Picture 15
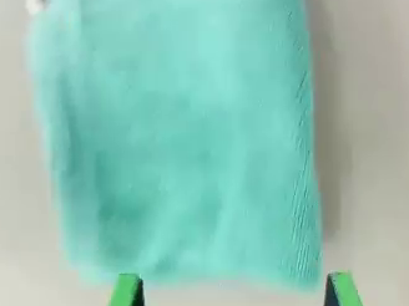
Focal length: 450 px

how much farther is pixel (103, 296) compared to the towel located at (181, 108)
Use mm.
With the towel located at (181, 108) set to zero depth, pixel (103, 296) sits at 85 mm.
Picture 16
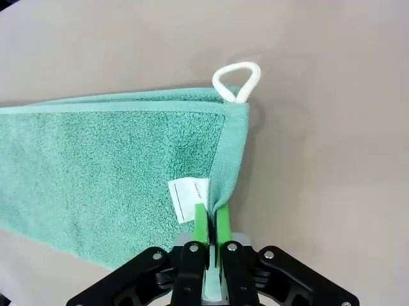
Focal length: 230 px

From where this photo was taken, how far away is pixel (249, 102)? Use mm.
From where the picture was taken, pixel (249, 102) is about 169 mm away.
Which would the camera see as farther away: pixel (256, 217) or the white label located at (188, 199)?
Between the white label located at (188, 199) and pixel (256, 217), the one that lies farther from the camera is pixel (256, 217).
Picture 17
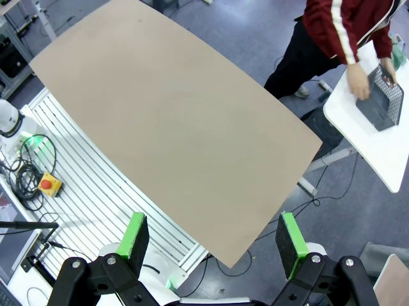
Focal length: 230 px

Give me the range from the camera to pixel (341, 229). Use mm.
The distance between the lens and pixel (341, 229) is 1691 mm.
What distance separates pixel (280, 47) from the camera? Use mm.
In this image, the depth of pixel (280, 47) is roughly 2067 mm.
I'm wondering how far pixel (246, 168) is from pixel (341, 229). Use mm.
Pixel (246, 168) lies at a distance from pixel (341, 229) of about 1494 mm.
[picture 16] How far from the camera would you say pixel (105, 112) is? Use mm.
Pixel (105, 112) appears at a camera distance of 167 mm.
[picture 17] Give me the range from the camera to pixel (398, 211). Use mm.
The camera's distance to pixel (398, 211) comes out to 1807 mm.
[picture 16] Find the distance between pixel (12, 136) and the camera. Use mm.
Seen from the camera, pixel (12, 136) lies at a depth of 190 mm.
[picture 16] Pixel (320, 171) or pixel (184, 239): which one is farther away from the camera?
Between pixel (320, 171) and pixel (184, 239), the one lying at greater depth is pixel (320, 171).
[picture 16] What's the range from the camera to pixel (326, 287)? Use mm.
Pixel (326, 287) is at a depth of 73 mm.
